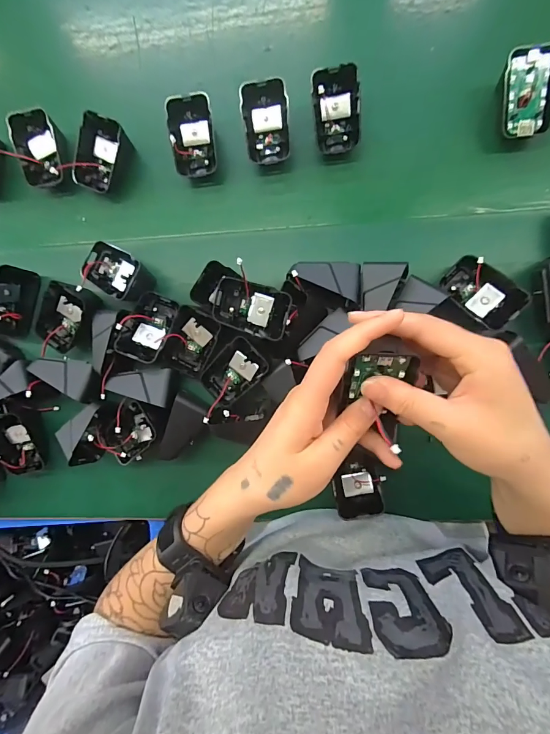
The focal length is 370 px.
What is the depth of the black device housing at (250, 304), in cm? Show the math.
Opposite edges: (210, 296), (287, 322)
Physical size ≈ 7.4 cm
Size in the image = sqrt((287 - 210)^2 + (322 - 296)^2) = 81 px
Depth = focal length * physical size / size in the image = 370 * 7.4 / 81 = 33.8 cm
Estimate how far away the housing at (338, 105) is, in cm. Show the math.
Opposite edges: (333, 67), (342, 155)
Physical size ≈ 8.5 cm
Size in the image = sqrt((342 - 333)^2 + (155 - 67)^2) = 88 px
Depth = focal length * physical size / size in the image = 370 * 8.5 / 88 = 35.7 cm
